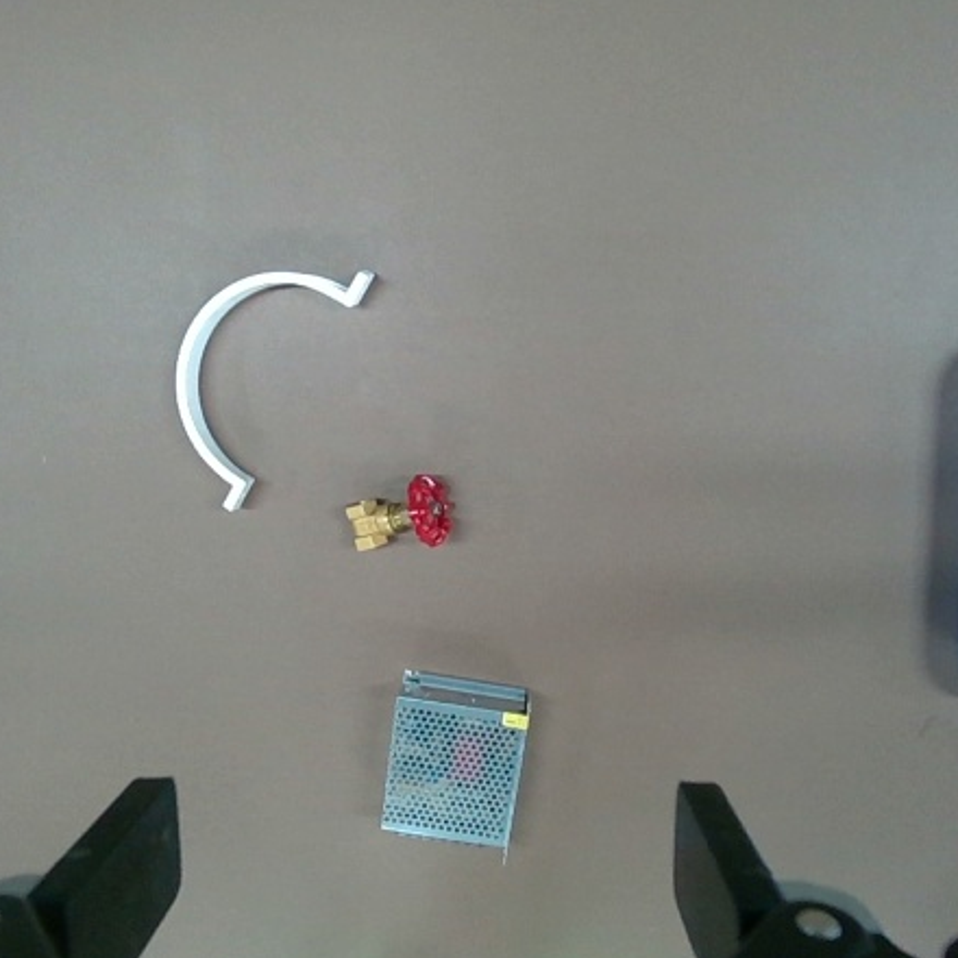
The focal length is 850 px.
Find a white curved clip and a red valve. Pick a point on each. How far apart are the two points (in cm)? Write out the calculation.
White curved clip: pixel (349, 295), depth ≈ 58.7 cm
Red valve: pixel (432, 510), depth ≈ 59.0 cm
Difference across the image ≈ 16.1 cm
Depth difference = 59.0 - 58.7 = 0.3 cm
Total distance = sqrt(difference across the image^2 + depth difference^2) = sqrt(16.1^2 + 0.3^2) = 16.1 cm
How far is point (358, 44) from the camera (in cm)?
57.9
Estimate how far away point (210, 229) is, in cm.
60.6
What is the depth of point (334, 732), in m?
0.669
